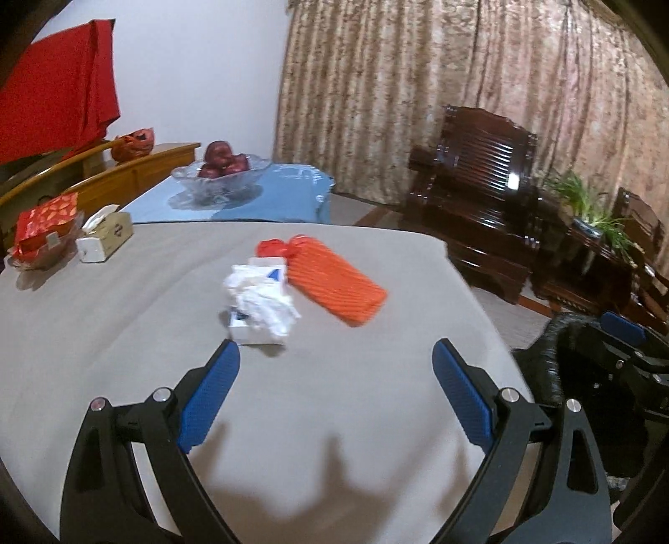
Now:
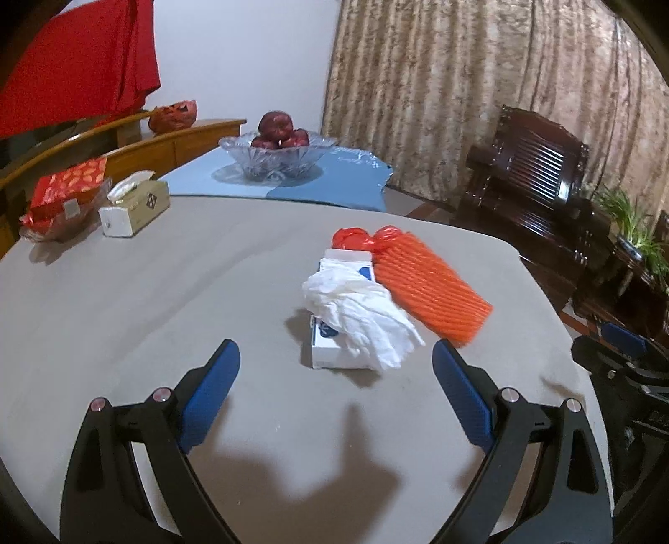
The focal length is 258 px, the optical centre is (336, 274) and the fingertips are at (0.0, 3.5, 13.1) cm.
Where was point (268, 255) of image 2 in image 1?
[209, 267]
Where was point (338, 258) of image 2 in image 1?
[257, 264]
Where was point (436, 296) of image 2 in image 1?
[335, 286]
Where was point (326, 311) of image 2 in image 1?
[235, 300]
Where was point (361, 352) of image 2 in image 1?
[260, 327]
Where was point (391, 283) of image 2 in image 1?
[299, 280]
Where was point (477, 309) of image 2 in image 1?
[372, 294]
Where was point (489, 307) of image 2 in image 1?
[385, 292]
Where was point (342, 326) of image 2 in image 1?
[246, 309]
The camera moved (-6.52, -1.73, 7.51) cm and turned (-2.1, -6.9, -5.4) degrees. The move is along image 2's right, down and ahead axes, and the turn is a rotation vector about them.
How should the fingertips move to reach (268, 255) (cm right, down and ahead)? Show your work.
Match in image 1: (209, 267)
Lens distortion: too large to triangulate
Depth ≈ 30.8 cm
Right of the camera ≈ -8.3 cm
Down from the camera ≈ -2.3 cm
Offset = (right, down, depth) - fingertips = (-8.3, -2.3, 30.8) - (0.0, 3.5, 13.1) = (-8.3, -5.8, 17.7) cm
If I closed now, would that point be between the fingertips? no
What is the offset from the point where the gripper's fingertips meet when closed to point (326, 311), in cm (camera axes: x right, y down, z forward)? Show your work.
Match in image 1: (235, 300)
Lens distortion: too large to triangulate
Depth ≈ 17.8 cm
Right of the camera = (x - centre x) × depth / focal length = (326 - 336) × 17.8 / 258 = -0.7 cm
Down from the camera = (y - centre y) × depth / focal length = (311 - 274) × 17.8 / 258 = 2.6 cm
Offset = (right, down, depth) - fingertips = (-0.7, 2.6, 17.8) - (0.0, 3.5, 13.1) = (-0.7, -0.9, 4.7) cm
If I closed now, would that point be between the fingertips? no
